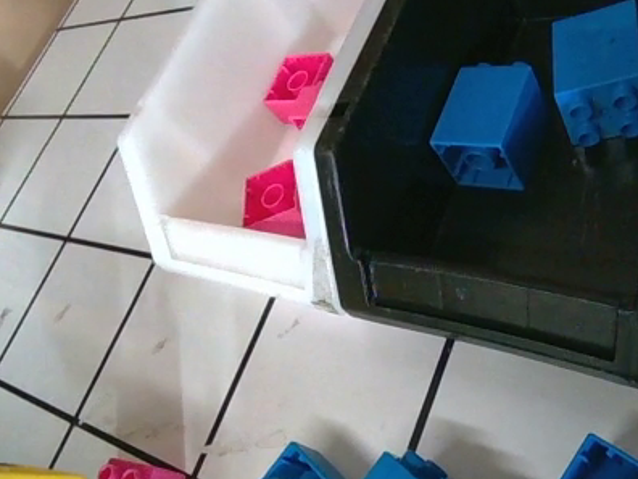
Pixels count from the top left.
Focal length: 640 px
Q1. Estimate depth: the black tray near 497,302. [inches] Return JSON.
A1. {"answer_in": 7.9}

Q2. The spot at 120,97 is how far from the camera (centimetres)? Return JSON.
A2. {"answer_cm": 50.4}

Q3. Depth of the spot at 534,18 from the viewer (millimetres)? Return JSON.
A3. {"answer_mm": 298}

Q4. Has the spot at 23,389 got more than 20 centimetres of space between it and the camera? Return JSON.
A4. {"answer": true}

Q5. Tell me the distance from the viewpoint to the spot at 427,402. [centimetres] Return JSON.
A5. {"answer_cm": 23.9}

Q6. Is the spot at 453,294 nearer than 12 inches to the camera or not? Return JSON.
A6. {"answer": true}

